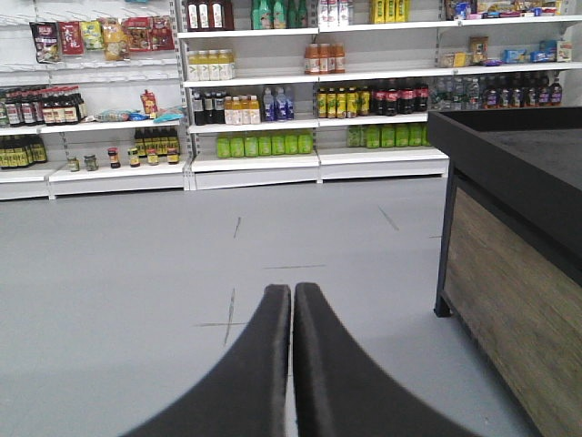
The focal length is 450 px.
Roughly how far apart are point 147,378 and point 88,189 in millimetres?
1950

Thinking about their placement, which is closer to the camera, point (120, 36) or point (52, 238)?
point (52, 238)

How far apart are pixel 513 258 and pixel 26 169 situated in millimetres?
3164

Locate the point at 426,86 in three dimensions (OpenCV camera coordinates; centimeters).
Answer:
(95.0, -82.3, 313.8)

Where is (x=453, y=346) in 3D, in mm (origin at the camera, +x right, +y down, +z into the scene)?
(542, 467, 1496)

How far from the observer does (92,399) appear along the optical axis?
1.345 meters

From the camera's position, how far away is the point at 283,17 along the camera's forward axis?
282.9 centimetres

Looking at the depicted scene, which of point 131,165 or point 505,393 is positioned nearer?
point 505,393

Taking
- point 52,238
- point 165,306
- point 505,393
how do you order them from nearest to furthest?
point 505,393, point 165,306, point 52,238

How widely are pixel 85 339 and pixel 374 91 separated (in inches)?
93.61

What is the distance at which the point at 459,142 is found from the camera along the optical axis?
1.248 metres

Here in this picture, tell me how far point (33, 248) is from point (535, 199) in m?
2.298

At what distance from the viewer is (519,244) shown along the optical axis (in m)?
1.094

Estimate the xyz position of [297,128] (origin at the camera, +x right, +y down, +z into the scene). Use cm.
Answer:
(6.0, -53.8, 316.5)

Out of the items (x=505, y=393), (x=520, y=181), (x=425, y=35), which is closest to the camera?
(x=520, y=181)

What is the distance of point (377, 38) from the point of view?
3.134 metres

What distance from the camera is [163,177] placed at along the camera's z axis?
3031 mm

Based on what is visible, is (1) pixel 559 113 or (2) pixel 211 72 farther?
(2) pixel 211 72

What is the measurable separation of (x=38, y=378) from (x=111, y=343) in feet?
0.769

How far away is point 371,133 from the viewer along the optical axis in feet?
10.593

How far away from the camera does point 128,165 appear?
124.72 inches

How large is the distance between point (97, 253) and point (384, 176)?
187.8 centimetres

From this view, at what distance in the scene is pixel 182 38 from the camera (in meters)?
2.942
